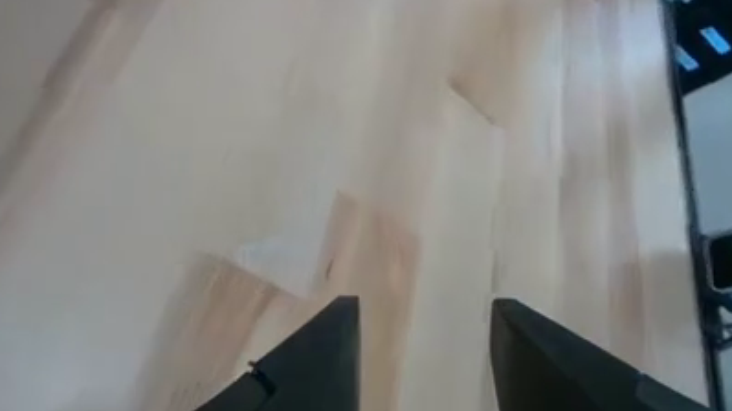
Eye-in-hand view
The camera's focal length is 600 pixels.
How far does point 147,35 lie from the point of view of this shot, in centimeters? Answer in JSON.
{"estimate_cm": 22.4}

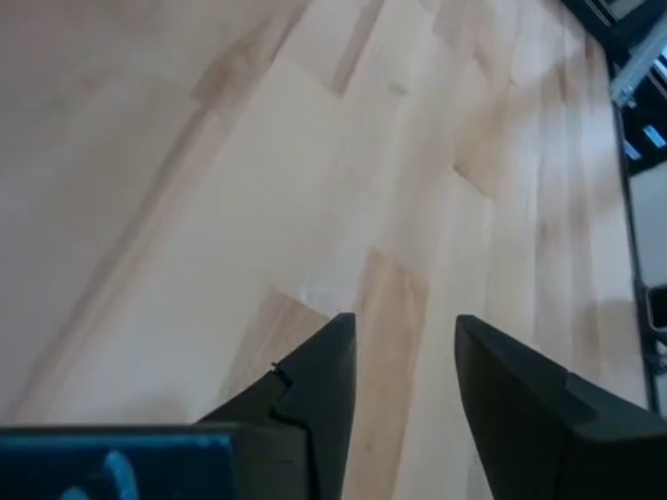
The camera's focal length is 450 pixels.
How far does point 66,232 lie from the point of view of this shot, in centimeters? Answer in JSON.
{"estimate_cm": 17.5}

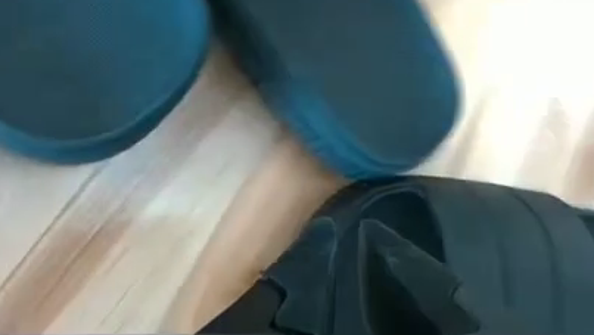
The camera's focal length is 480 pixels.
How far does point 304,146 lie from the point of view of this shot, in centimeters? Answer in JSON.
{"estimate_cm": 20.1}

